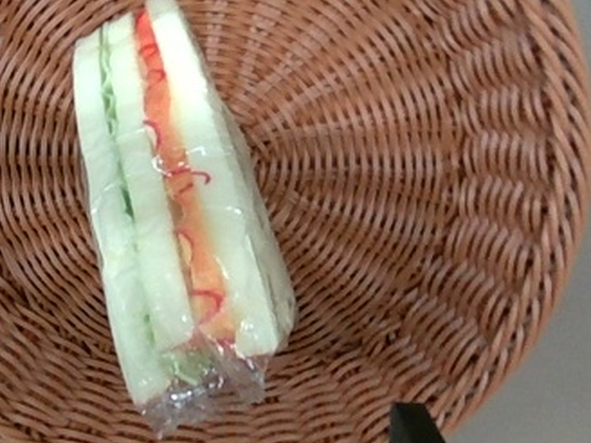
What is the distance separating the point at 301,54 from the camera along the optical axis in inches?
11.39

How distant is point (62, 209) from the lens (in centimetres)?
30.3

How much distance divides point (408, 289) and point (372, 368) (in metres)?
0.04

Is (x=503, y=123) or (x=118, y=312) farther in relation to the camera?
(x=503, y=123)

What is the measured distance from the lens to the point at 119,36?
253 millimetres

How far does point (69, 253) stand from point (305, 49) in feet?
0.46

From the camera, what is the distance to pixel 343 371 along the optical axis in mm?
323

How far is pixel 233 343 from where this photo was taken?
20.5 centimetres

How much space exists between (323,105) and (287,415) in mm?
139

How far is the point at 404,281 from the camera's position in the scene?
32.1 cm

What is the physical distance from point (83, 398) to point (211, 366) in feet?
0.45

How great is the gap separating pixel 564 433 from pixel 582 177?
0.16m

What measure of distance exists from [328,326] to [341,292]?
18 millimetres

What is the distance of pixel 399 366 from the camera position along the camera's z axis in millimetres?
312

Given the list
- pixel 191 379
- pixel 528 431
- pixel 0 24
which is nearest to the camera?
pixel 191 379

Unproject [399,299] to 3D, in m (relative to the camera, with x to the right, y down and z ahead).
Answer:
(0.046, 0.035, 0.323)

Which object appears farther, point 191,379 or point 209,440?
point 209,440

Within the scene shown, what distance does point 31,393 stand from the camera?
0.994 ft

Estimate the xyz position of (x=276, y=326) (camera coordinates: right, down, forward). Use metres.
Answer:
(-0.006, 0.032, 0.212)

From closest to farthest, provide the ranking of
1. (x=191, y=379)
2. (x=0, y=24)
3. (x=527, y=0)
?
(x=191, y=379) < (x=527, y=0) < (x=0, y=24)

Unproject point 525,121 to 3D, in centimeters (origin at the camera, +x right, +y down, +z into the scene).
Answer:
(8.8, -3.9, 27.4)

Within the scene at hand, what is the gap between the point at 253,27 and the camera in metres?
0.29

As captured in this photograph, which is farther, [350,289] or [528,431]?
[528,431]
